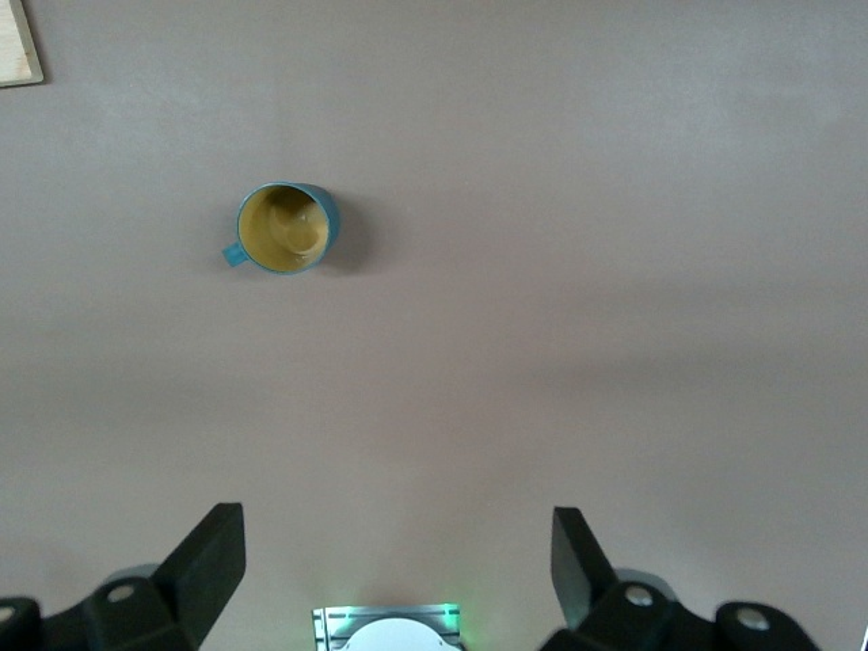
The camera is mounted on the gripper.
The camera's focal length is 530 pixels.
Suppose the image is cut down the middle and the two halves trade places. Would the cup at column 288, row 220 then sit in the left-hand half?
no
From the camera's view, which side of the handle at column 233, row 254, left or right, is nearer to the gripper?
right
